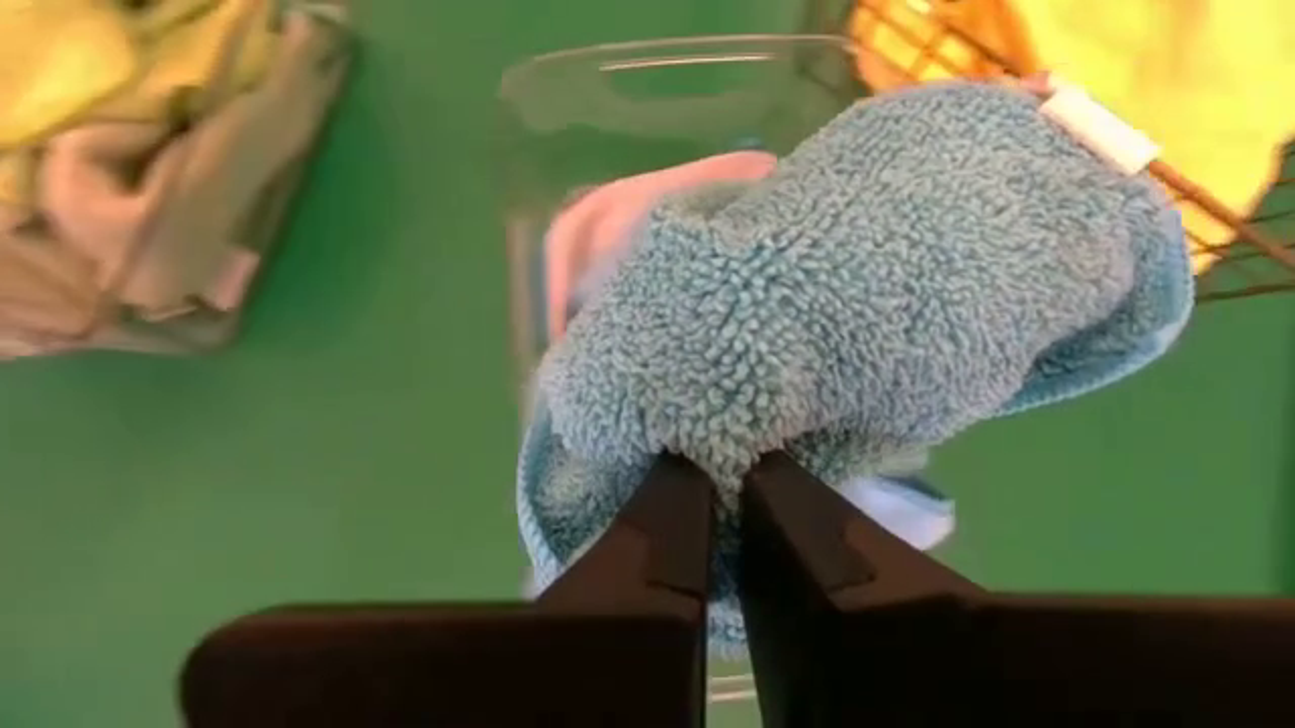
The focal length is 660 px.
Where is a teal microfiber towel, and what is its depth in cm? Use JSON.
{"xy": [889, 284], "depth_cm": 10.4}
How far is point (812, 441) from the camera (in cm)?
10.3
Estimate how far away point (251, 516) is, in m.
0.34
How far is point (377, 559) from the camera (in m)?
0.34
